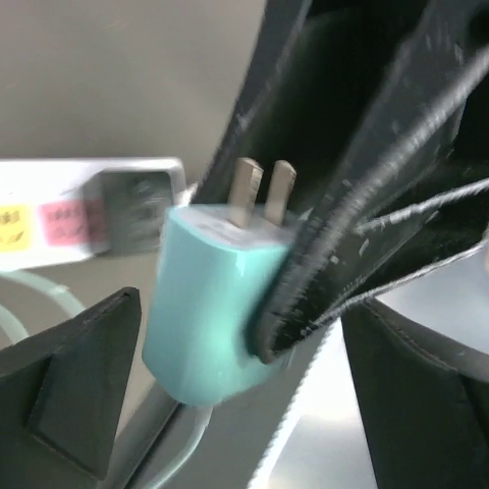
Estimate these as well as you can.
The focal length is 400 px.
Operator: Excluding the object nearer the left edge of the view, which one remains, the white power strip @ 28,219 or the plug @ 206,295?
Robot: The plug.
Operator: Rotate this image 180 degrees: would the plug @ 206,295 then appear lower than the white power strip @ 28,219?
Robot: No.
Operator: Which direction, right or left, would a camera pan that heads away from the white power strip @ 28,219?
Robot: Right.
